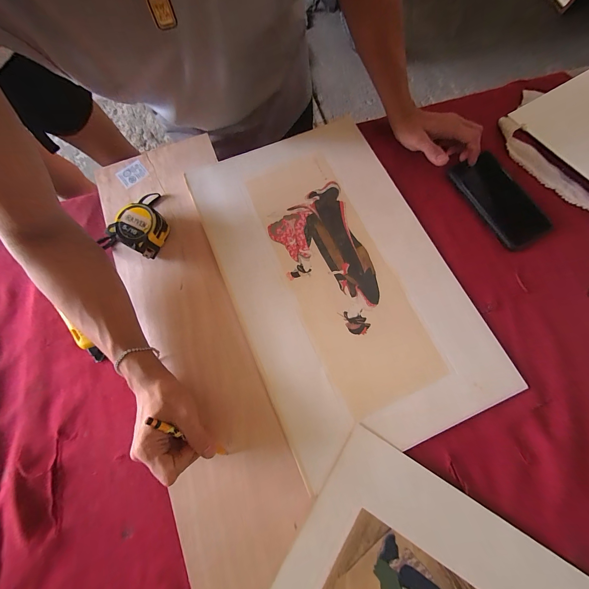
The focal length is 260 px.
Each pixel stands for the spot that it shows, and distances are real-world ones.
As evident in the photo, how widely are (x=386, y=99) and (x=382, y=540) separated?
590mm

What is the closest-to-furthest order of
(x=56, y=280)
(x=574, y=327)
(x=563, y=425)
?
(x=56, y=280) → (x=563, y=425) → (x=574, y=327)

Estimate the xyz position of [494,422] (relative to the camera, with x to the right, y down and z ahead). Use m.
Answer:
(0.257, 0.164, 0.335)

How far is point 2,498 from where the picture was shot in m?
0.317

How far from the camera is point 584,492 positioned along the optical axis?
0.310 m

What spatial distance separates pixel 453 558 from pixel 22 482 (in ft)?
1.695

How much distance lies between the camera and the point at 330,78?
1.532 meters

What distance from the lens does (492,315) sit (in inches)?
14.56

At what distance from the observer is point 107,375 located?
0.360 metres

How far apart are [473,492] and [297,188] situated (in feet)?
1.553

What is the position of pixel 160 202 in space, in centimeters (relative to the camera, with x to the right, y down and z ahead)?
(-21.5, -14.8, 42.0)

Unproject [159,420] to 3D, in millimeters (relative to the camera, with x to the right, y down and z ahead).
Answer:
(-143, 134, 276)

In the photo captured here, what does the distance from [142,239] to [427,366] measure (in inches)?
16.73

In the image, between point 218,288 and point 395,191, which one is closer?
point 218,288

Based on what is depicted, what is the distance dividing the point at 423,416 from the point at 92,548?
0.429 m

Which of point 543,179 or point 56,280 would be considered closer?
point 56,280

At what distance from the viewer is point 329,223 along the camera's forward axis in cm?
40.7

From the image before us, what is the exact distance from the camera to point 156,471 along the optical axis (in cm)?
25.8

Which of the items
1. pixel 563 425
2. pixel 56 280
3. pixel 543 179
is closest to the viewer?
pixel 56 280

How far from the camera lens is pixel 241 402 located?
340 mm

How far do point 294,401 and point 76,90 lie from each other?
0.839 m

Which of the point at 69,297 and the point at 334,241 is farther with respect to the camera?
the point at 334,241

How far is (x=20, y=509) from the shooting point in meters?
0.312
